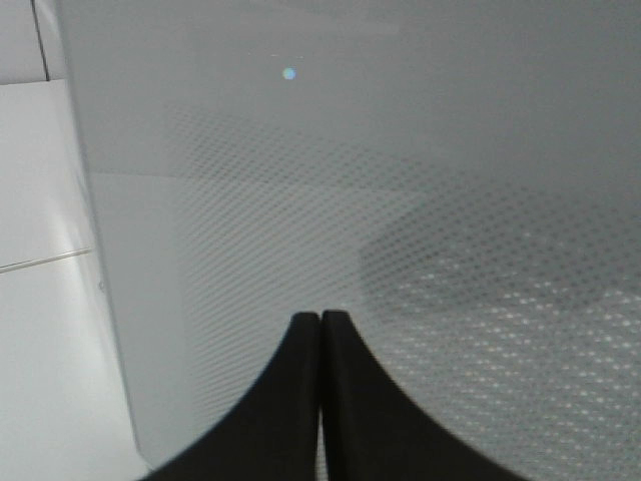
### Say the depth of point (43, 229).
468 mm

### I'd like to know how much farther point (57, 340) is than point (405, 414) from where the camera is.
270 mm

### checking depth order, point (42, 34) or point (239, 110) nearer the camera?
point (239, 110)

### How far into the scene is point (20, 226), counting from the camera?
470 mm

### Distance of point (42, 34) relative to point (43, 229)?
471 mm

